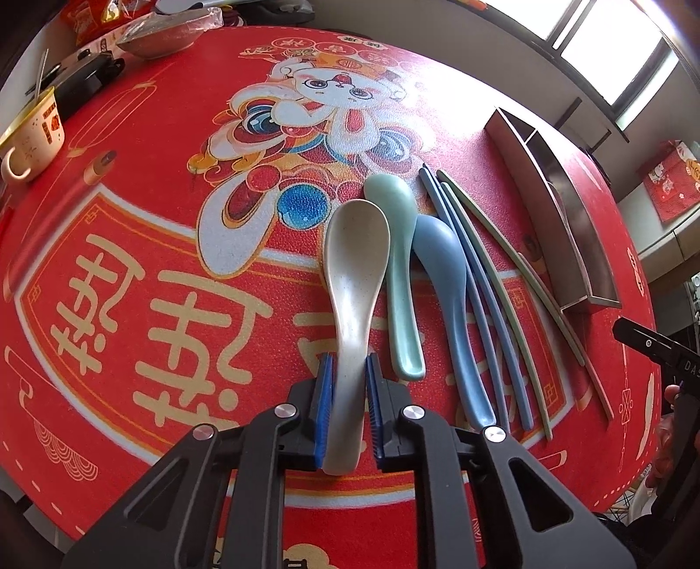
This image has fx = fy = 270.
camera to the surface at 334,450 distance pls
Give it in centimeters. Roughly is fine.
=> about 10 centimeters
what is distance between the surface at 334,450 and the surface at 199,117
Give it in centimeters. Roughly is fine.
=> about 28 centimeters
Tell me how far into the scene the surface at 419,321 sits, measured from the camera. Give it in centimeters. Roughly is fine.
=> about 15 centimeters
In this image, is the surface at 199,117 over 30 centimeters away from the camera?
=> no
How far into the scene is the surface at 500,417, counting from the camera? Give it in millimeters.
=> about 140 millimeters
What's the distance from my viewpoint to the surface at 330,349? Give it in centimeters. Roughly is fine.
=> about 14 centimeters
